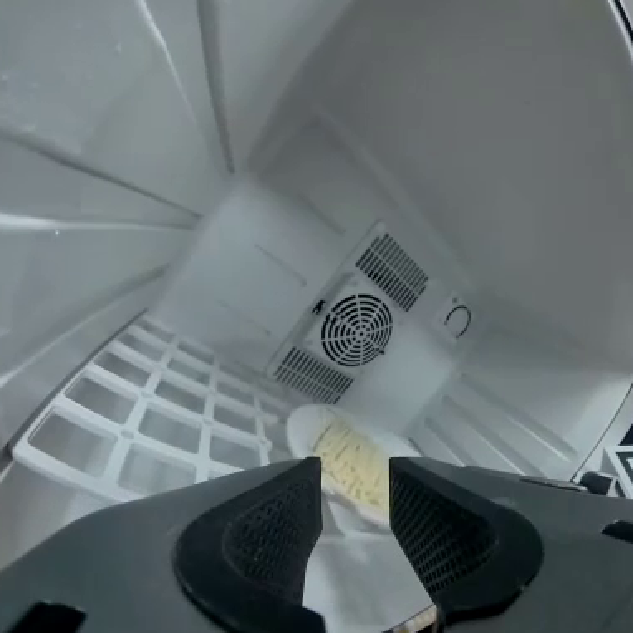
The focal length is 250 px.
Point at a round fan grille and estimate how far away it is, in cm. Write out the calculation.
Position in the image: (358, 323)
Opposite edges: (342, 366), (371, 293)
Span in pixels = √((371 - 342)² + (366 - 293)²) = 79 px
Actual span ≈ 8.3 cm
Depth = focal length · actual span / span in pixels = 250 · 8.3 / 79 = 26.3 cm
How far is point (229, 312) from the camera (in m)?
0.21
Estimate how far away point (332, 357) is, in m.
0.26
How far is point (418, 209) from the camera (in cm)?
22.9
